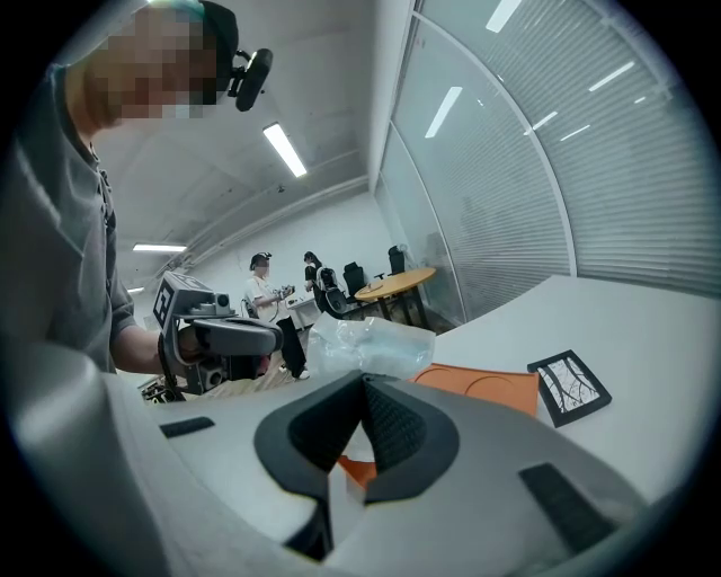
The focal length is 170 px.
Please tell me the depth of the point at x=444, y=282 as seen from the camera. Report lengths in m. Round it.
1.8 m.
Find the distance between the point at x=444, y=282 and the point at x=269, y=236. Report lengths in m. Round it.
3.9 m.
How far is the point at x=325, y=247 beyond the point at x=423, y=194 as seen from the camera (m)? Round it.
2.3 m.
I'd like the distance from the camera to the point at x=269, y=236. Report lengths in m. Round it.
3.8 m.
Depth ordering question: the point at x=382, y=284 in front of the point at x=356, y=228 relative to the camera? (yes/no)
Yes.
Give the depth of the point at x=373, y=150 relative to the camera. Report lengths in m. Round it.
2.1 m.
